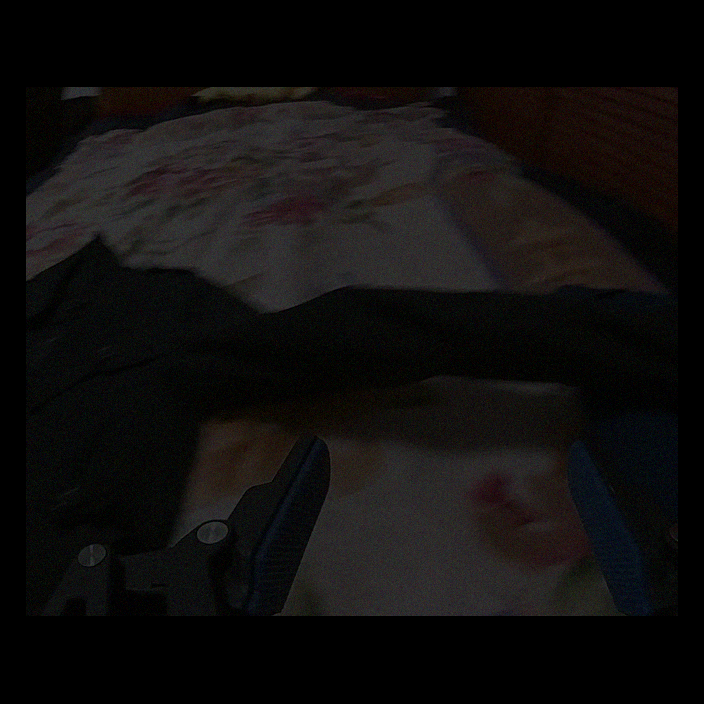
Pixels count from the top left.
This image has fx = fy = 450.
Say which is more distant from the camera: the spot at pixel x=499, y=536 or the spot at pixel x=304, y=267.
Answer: spot at pixel x=304, y=267
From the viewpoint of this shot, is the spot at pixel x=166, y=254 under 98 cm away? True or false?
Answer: True
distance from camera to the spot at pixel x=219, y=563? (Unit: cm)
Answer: 7.4
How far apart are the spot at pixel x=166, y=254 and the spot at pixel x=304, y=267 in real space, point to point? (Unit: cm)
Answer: 18.5
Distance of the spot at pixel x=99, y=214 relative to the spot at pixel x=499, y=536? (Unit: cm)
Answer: 75.4
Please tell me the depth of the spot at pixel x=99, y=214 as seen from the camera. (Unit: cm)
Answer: 66.8
